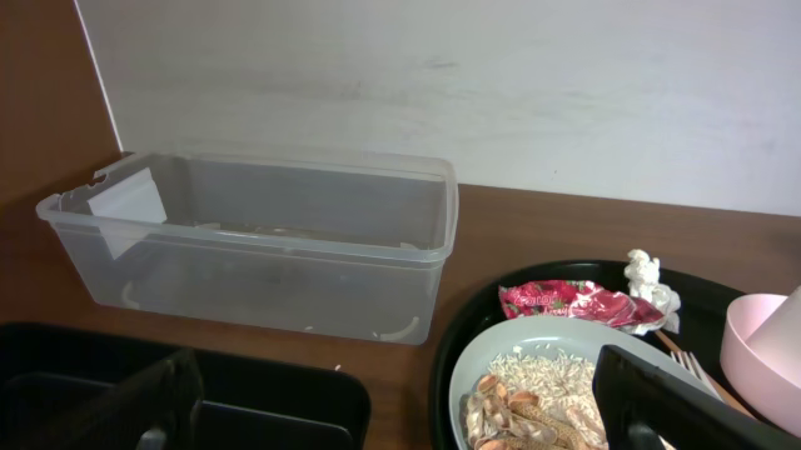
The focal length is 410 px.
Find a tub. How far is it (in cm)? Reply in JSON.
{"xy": [262, 238], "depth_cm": 28.4}
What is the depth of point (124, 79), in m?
0.603
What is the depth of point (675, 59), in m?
0.501
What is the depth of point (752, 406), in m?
0.284
